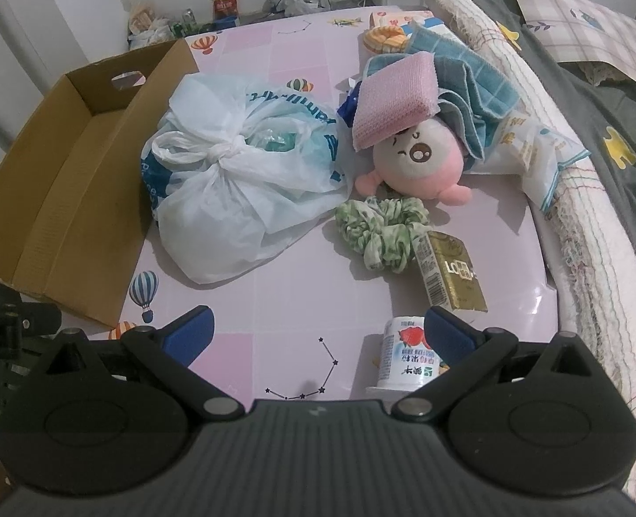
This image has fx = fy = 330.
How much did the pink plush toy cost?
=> I can't tell the plush toy's price from the photo.
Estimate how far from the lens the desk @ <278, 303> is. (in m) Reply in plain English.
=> The range from the camera to the desk @ <278, 303> is 0.300 metres.
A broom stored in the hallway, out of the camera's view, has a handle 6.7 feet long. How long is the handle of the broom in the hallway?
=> The broom's handle is 6.7 feet long.
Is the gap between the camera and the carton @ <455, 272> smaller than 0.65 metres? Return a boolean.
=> true
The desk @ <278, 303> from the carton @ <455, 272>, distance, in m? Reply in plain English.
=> The desk @ <278, 303> and the carton @ <455, 272> sit about 0.159 metres from each other.
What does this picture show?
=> A robot gripper faces a pink-covered table holding a cardboard box, a tied white plastic bag, a pink plush toy, cloths, a green scrunchie, a small gold box and a white cup, with bedding along the right side.
